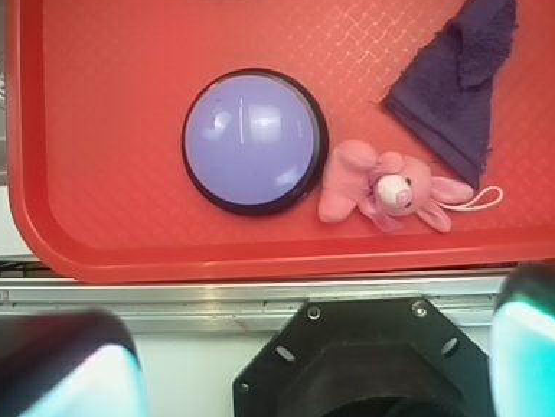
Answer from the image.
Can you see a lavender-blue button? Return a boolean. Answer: True
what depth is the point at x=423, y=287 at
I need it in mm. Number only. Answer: 267
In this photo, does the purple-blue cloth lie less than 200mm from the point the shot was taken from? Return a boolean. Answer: False
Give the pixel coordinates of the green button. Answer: Not in this picture
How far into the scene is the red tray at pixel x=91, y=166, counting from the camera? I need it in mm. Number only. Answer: 294
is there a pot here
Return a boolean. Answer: False
